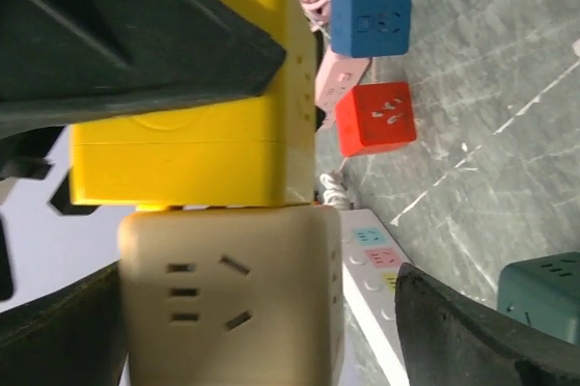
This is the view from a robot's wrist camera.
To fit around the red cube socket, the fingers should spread 77 millimetres.
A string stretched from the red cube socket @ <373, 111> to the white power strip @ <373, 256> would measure 156 millimetres.
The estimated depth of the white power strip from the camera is 488 millimetres.
